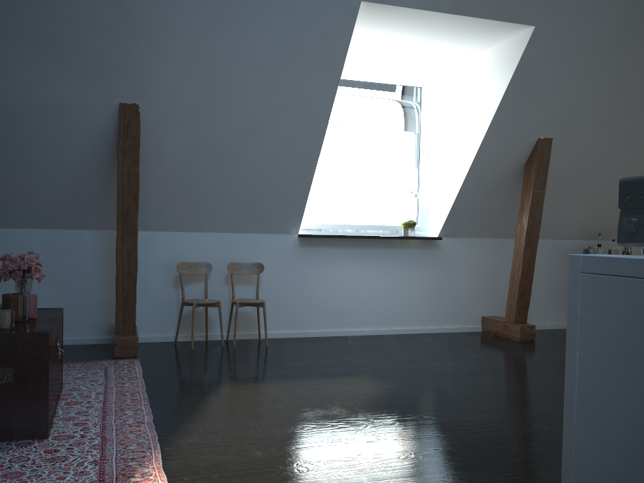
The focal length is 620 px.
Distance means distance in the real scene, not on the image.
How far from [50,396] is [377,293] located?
358 cm

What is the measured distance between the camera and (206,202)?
5224 millimetres

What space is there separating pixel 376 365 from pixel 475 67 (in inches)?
112

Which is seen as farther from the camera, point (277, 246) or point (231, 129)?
point (277, 246)

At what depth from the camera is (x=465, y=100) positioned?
5.74 m

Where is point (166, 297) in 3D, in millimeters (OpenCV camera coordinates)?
(-1340, 482, 5344)

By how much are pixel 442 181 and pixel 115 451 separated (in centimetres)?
430

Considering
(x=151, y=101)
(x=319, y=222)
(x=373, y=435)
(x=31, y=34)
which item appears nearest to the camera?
(x=373, y=435)

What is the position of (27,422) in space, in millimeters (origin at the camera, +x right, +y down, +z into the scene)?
(-1329, 820, 2773)

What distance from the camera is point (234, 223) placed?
5452mm

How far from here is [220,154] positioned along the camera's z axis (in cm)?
493

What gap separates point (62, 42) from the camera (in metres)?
4.07

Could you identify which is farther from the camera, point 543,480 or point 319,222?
point 319,222

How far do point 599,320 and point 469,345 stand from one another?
4.01 meters

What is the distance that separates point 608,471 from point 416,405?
6.57 feet

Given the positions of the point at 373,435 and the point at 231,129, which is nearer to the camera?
the point at 373,435

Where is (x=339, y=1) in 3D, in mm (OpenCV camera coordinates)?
(120, -1655, 4334)

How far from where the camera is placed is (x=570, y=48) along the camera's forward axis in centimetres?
505

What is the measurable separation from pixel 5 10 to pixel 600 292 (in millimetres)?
3833

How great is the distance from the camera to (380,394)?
3.76m

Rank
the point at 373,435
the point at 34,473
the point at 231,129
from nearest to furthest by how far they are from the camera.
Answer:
the point at 34,473, the point at 373,435, the point at 231,129

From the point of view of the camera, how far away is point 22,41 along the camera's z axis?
4002 millimetres

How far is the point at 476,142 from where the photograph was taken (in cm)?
557
